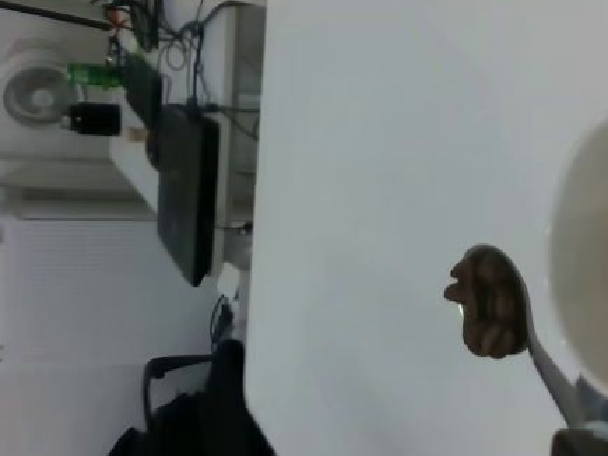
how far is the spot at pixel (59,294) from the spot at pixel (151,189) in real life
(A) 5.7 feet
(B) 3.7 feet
(B) 3.7 feet
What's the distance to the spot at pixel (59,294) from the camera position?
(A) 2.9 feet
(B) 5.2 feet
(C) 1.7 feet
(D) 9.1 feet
(D) 9.1 feet
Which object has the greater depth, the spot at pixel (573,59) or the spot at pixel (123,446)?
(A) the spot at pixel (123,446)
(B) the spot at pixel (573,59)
(A) the spot at pixel (123,446)
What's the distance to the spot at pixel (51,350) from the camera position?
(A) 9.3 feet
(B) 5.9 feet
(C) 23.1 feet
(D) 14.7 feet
(A) 9.3 feet
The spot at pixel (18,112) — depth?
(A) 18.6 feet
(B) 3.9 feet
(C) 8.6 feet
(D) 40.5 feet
(C) 8.6 feet
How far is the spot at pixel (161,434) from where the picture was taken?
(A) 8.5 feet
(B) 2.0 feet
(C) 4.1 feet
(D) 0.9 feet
(A) 8.5 feet
